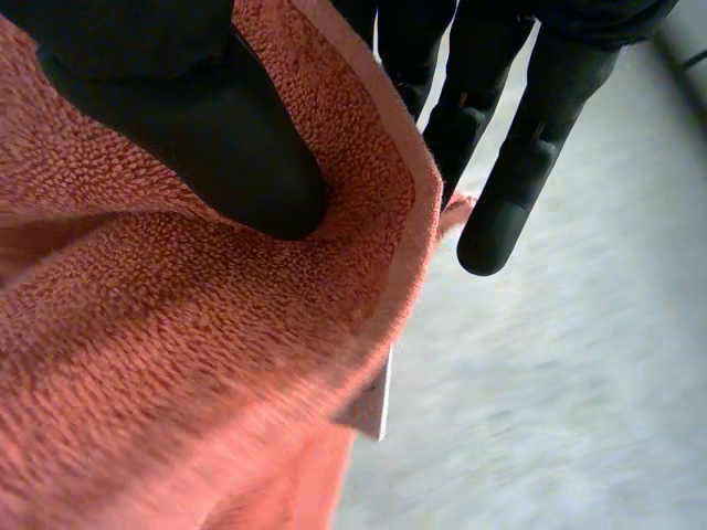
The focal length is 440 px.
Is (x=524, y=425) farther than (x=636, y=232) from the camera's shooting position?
No

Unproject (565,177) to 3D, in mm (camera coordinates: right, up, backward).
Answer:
(426, 167, -858)

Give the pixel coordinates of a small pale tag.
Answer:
[376, 412]

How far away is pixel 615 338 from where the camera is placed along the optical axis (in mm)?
776

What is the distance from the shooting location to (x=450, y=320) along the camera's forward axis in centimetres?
66.5

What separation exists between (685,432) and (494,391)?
16.21 inches

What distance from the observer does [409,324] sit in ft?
2.09

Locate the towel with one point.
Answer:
[145, 366]

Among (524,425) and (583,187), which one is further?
(583,187)

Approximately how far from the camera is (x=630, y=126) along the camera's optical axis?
0.99 m

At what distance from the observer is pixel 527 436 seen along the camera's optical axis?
650mm

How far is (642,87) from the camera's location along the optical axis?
3.474 ft

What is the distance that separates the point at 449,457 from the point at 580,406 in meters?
0.26

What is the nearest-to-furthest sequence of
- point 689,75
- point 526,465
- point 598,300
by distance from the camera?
point 526,465
point 598,300
point 689,75

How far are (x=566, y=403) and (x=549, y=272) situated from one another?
222 mm

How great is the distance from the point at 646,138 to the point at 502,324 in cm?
66.3

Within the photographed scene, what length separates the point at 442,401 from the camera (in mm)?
620

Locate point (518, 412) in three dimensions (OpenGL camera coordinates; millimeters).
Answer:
(257, -230, -658)

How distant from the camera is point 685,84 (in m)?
1.14
